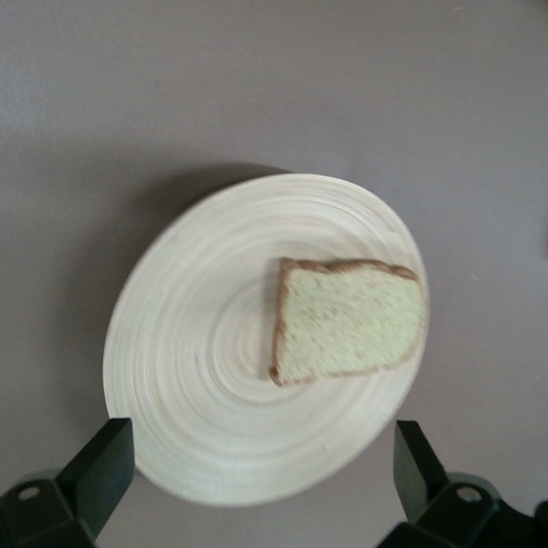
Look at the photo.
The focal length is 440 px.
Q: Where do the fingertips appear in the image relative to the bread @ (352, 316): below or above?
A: below
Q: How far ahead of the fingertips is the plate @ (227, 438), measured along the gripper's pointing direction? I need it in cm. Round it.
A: 23 cm
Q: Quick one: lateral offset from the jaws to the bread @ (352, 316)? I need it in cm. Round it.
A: right: 7 cm
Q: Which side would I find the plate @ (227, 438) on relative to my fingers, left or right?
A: left
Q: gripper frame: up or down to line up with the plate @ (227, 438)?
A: down
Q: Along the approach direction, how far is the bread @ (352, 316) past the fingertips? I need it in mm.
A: 241 mm
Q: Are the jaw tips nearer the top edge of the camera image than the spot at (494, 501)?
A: yes
